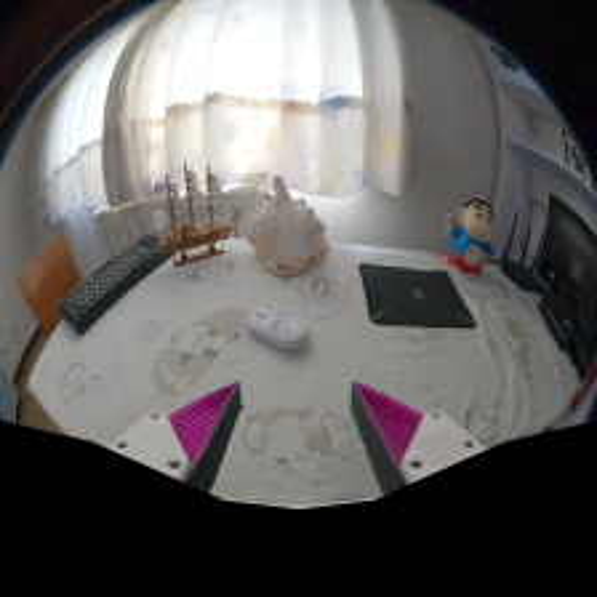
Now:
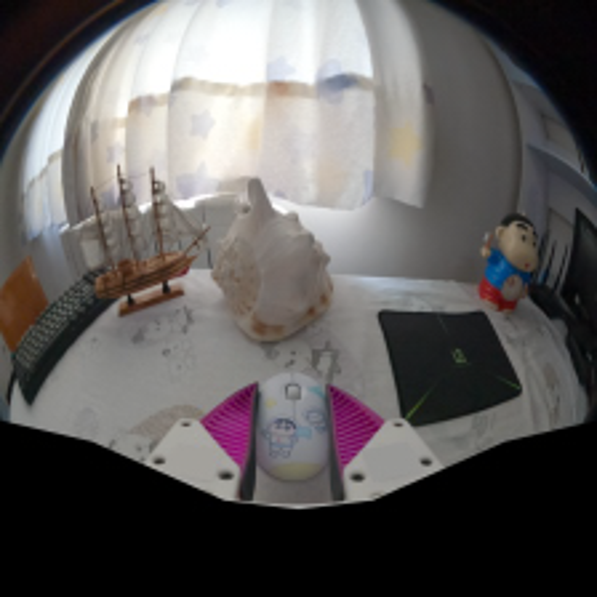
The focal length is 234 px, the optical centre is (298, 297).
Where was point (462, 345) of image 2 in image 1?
[422, 288]
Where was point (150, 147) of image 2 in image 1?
[188, 146]
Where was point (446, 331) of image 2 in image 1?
[409, 279]
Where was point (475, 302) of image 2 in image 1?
[440, 265]
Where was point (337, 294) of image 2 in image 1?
[332, 254]
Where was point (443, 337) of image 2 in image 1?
[406, 281]
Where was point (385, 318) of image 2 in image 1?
[364, 268]
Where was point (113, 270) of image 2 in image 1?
[174, 233]
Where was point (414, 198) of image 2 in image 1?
[395, 189]
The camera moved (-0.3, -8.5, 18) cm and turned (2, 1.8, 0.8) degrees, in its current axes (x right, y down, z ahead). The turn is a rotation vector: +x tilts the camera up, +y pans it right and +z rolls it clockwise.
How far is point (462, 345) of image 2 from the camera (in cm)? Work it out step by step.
In image 1: (422, 288)
Lens distortion: too large to triangulate
Depth by eye: about 30.0 cm
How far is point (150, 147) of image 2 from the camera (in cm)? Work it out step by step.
In image 1: (188, 146)
Lens distortion: too large to triangulate
Depth by eye: about 42.9 cm
